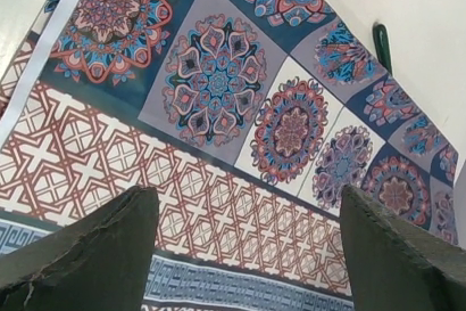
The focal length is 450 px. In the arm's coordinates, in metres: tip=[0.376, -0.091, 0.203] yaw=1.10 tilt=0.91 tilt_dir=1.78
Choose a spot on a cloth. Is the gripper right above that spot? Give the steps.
Cloth: pixel (204, 79)
Going straight down, the gripper lands at: (38, 93)
Error right in the picture ≈ 0.128 m
Error up in the picture ≈ -0.011 m (measured parallel to the ground, though from here the point appears above the landing spot)
Picture right, in the arm's axes = (cos(yaw), sin(yaw)) = (cos(1.10), sin(1.10)) = (0.454, 0.891)
Picture up, in the arm's axes = (-sin(yaw), cos(yaw)) = (-0.891, 0.454)
Move = error right × picture right + error up × picture up = 0.128 × (0.454, 0.891) + (-0.011) × (-0.891, 0.454) = (0.068, 0.109) m
Goal = tip + move = (0.376, -0.091) + (0.068, 0.109) = (0.444, 0.018) m
Distance to move = √(0.068² + 0.109²) = 0.128 m
Lined up (within 0.02 m)? 0.128 ≥ 0.02, so no
